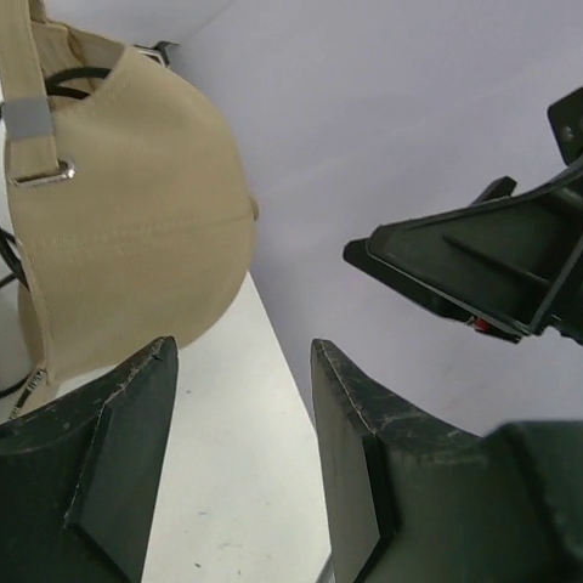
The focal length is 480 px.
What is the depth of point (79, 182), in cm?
19.3
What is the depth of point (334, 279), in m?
0.658
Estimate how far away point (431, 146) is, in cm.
55.1
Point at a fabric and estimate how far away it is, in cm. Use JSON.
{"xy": [136, 248], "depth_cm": 20.7}
